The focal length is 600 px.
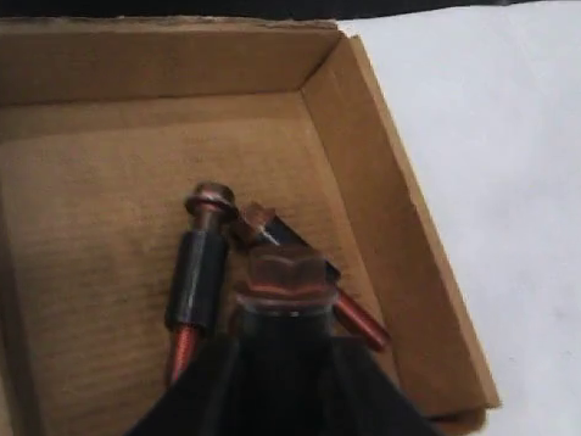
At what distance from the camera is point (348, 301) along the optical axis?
0.233 metres

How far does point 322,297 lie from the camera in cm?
11.0

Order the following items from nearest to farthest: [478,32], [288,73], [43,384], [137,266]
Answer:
[43,384]
[137,266]
[288,73]
[478,32]

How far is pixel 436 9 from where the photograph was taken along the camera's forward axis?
0.340 meters

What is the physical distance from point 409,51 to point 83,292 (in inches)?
8.18

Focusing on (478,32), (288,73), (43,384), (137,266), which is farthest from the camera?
(478,32)

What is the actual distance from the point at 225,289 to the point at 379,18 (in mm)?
177

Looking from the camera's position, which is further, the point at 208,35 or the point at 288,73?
the point at 288,73

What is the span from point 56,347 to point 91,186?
61 mm

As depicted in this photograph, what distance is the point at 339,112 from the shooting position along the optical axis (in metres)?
0.255

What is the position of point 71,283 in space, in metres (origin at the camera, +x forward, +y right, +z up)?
(0.210, -0.077, -0.023)

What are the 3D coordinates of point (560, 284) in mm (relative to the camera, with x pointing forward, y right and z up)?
(295, 130, -32)

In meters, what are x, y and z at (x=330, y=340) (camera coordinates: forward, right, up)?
(0.112, 0.007, -0.023)

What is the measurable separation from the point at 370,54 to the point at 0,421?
23.6 centimetres

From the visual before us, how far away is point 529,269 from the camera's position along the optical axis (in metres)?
0.292

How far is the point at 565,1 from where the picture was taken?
388 millimetres

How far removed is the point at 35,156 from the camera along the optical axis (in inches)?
8.74

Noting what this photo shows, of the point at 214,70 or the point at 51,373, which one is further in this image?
the point at 214,70

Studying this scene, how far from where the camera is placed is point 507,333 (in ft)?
0.895

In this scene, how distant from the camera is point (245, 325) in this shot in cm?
11.0

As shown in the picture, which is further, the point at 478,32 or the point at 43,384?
the point at 478,32

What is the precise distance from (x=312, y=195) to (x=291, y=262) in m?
0.151

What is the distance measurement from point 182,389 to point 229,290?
13.6 cm
